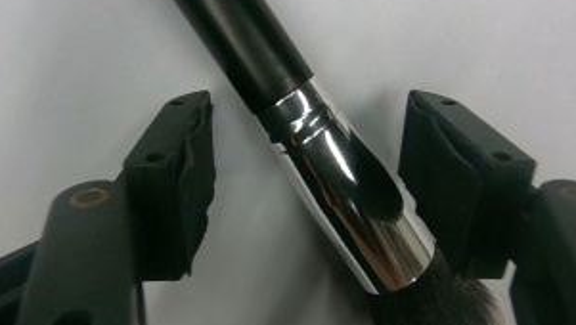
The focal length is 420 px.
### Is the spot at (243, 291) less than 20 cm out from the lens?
Yep

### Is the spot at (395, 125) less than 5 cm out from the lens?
Nope

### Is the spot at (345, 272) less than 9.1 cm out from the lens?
Nope

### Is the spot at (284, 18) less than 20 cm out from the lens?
Yep

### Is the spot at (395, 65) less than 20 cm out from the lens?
Yep

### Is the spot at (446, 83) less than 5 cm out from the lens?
Nope

